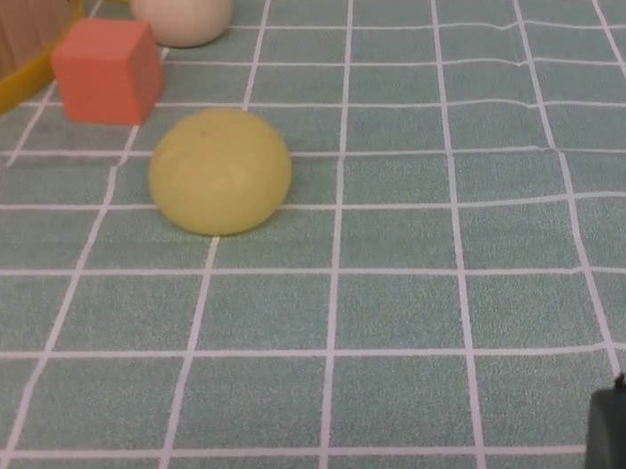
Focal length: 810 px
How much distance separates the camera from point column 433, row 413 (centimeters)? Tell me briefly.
The range from the camera to point column 433, row 413 is 25.1 centimeters.

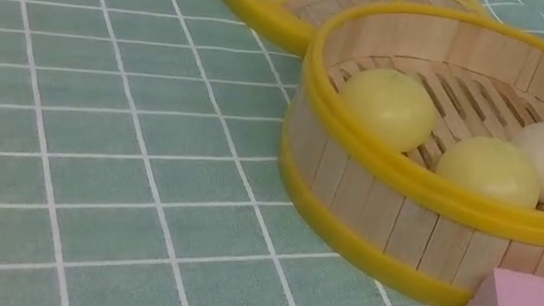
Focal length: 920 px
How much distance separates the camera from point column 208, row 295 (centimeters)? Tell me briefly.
The range from the camera to point column 208, row 295 is 42.0 centimeters.

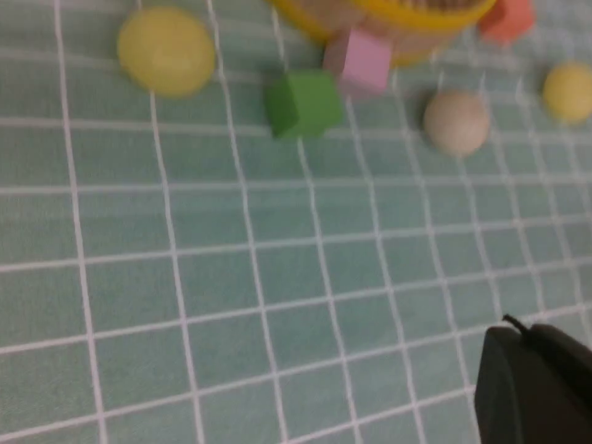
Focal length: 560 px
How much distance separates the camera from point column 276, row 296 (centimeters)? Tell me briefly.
The range from the camera to point column 276, row 296 is 33.4 centimeters.

